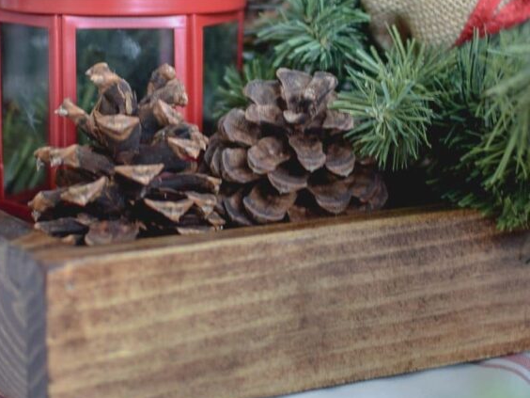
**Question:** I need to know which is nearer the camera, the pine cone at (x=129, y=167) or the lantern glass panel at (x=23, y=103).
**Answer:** pine cone

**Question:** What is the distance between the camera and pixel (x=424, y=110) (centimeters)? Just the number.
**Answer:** 78.2

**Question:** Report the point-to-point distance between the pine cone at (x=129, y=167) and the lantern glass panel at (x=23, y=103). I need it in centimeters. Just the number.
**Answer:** 13.5

